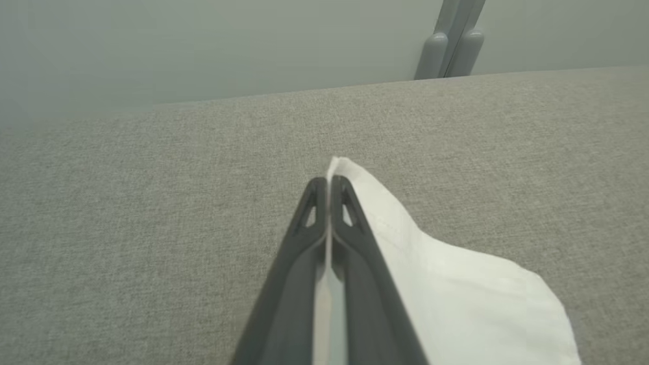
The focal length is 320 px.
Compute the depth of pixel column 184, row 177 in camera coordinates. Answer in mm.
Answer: about 190 mm
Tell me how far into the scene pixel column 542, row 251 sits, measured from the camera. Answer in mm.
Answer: about 165 mm
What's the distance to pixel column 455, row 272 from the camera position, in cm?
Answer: about 15.5 cm
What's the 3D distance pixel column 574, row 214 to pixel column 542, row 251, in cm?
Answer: about 3.6 cm
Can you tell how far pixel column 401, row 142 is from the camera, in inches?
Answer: about 8.3 in
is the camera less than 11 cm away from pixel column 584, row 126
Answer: no
